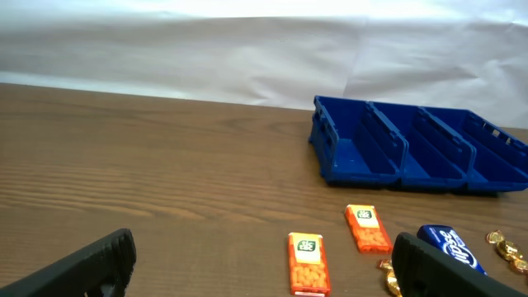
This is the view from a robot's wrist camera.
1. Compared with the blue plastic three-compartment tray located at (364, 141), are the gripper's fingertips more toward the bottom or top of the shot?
bottom
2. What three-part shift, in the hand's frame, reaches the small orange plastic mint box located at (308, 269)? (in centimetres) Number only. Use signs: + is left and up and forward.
-4.2, -14.8, +11.4
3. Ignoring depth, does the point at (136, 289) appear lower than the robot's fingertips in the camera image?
yes
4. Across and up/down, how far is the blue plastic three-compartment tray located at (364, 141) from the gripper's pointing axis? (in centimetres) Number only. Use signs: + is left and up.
-15.9, -11.9
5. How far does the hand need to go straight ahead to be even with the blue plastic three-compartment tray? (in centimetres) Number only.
35.7
